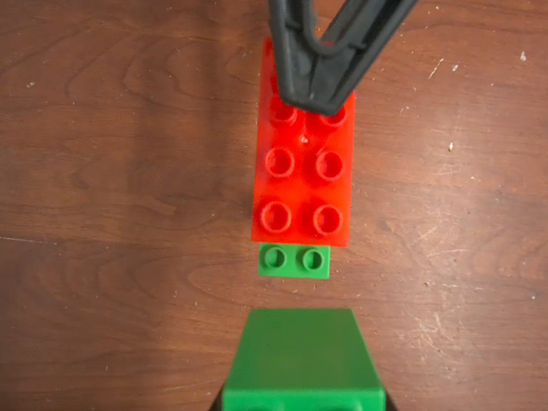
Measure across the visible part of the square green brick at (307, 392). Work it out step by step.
Physical span: about 3.3 cm
Opposite edges: (222, 392), (384, 392)
Span in pixels = 384 - 222 = 162 px
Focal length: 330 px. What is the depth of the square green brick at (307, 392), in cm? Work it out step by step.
Distance from the camera = focal length * physical span / span in pixels = 330 * 3.3 / 162 = 6.7 cm
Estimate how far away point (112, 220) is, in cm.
23.7
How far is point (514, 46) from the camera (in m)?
0.256
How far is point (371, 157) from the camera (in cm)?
24.7
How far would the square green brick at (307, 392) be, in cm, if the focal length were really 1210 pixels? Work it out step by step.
Distance from the camera = focal length * physical span / span in pixels = 1210 * 3.3 / 162 = 24.6 cm
